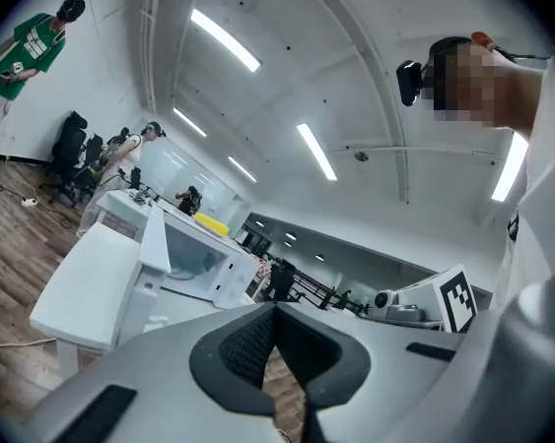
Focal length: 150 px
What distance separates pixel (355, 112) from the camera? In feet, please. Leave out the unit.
7
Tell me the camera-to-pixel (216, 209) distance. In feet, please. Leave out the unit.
18
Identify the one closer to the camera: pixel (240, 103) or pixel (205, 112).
pixel (240, 103)
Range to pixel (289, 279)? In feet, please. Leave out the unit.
7
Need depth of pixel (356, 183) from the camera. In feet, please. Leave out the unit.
12
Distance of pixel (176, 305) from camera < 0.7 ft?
No
